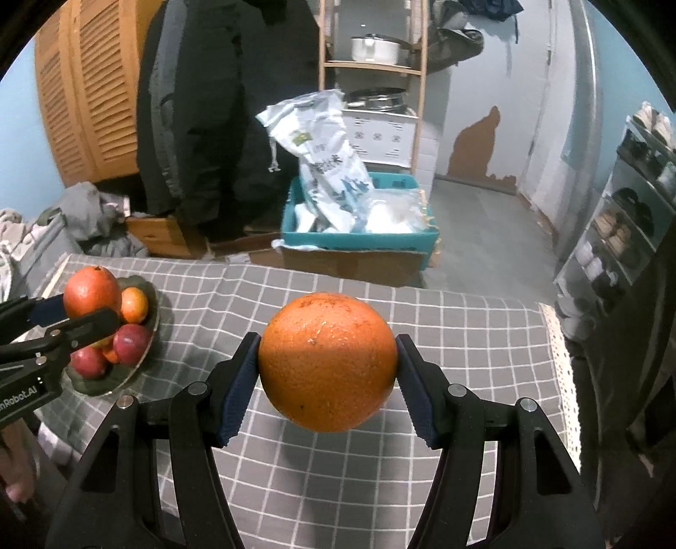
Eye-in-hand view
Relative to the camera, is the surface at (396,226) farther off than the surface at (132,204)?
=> no
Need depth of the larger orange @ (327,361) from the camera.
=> approximately 8.9 centimetres
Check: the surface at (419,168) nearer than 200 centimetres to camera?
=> yes
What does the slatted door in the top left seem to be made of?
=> It seems to be made of wood.
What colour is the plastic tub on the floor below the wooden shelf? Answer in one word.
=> Teal
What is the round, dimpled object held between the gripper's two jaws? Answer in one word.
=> Orange
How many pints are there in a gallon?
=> There are eight pints in a gallon.
